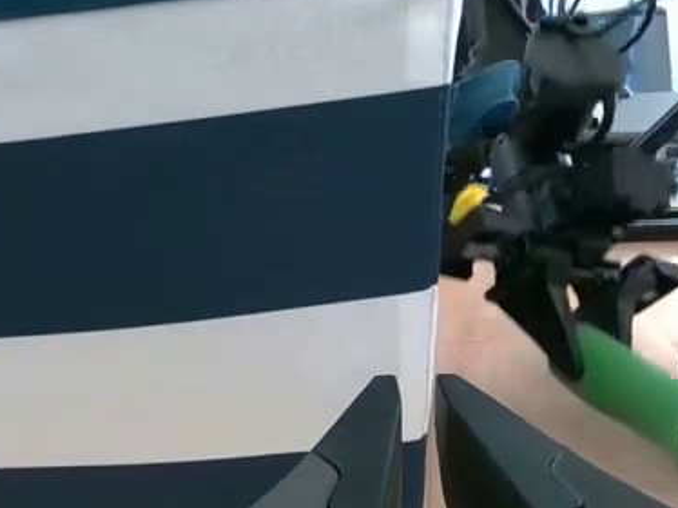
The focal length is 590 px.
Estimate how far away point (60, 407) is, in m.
0.221
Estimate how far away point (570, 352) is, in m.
0.344
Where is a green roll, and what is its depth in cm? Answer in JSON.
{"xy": [664, 405], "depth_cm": 30.8}
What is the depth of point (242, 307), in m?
0.197
